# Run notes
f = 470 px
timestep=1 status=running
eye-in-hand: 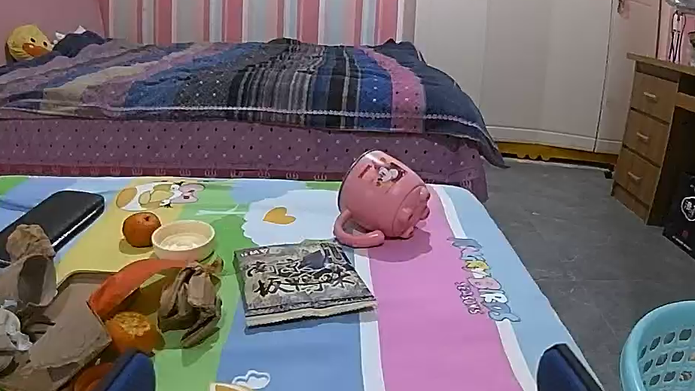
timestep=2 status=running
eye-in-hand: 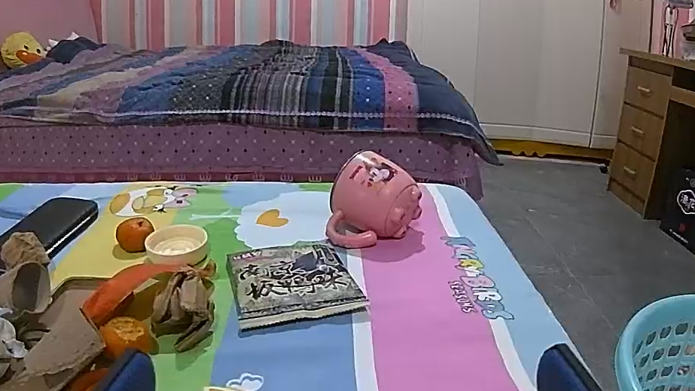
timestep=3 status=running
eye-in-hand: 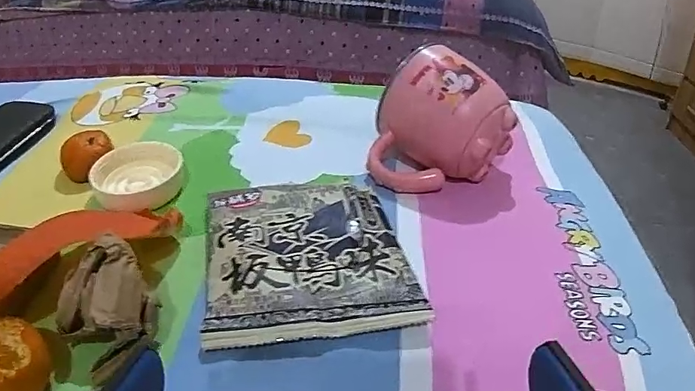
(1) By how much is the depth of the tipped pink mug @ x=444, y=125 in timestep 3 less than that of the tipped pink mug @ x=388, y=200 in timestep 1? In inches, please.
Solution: 6.8
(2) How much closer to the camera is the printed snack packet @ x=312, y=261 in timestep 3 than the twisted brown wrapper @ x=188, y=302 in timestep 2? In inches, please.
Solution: 3.3
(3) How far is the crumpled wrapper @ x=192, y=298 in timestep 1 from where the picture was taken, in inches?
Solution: 11.7
